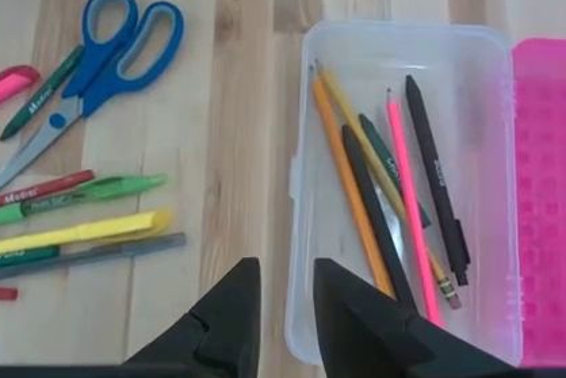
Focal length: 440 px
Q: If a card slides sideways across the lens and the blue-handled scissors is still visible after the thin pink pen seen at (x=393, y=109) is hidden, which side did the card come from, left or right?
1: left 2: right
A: 2
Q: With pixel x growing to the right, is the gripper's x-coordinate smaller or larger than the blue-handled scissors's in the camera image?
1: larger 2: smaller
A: 1
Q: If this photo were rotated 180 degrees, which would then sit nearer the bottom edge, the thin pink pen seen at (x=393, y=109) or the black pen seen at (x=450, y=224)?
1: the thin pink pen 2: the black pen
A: 1
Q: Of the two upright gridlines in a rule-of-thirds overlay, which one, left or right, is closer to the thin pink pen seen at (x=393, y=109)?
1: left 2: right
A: 2
